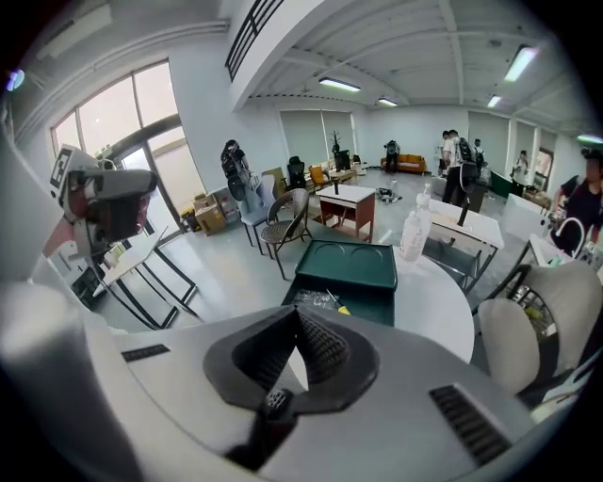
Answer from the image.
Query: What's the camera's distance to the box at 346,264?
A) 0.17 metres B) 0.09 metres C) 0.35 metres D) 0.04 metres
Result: C)
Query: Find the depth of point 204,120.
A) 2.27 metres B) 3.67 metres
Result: A)
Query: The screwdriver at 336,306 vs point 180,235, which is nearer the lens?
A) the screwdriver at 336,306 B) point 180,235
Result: A)
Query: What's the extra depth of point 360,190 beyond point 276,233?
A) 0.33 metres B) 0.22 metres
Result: B)
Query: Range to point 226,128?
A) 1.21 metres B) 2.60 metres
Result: B)
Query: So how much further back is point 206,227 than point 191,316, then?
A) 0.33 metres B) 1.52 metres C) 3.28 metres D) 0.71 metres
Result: B)
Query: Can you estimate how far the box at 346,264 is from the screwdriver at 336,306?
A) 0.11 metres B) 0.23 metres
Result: A)
